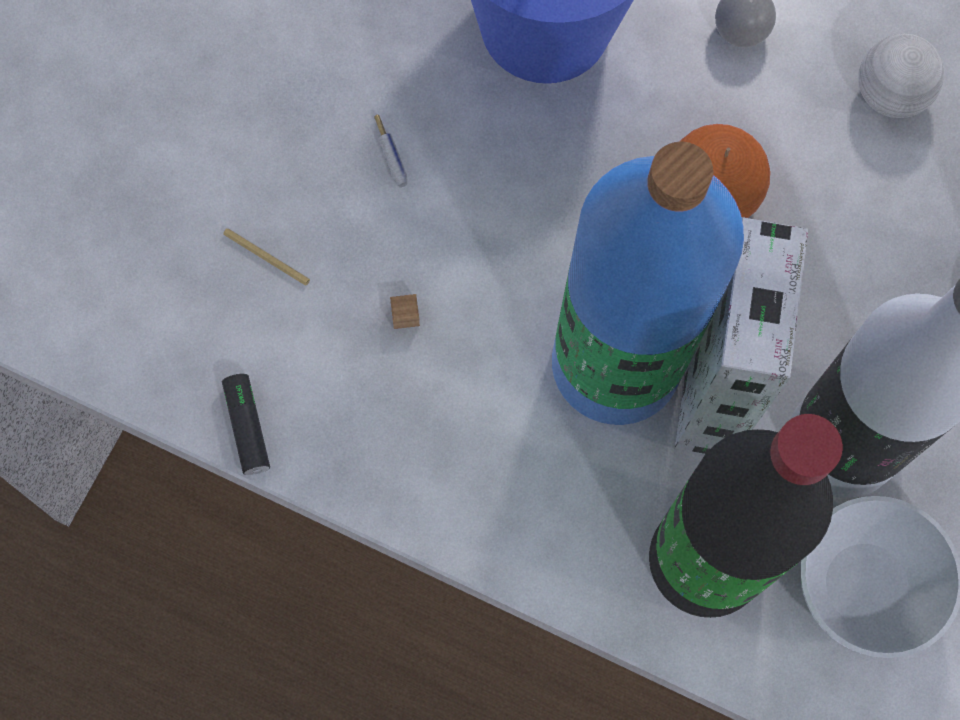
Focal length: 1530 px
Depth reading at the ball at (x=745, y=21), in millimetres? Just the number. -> 1071
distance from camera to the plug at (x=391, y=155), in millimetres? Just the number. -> 1067
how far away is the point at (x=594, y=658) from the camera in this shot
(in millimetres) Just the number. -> 1912
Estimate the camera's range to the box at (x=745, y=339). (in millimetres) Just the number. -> 844
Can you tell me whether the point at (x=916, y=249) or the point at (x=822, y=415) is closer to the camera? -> point at (x=822, y=415)
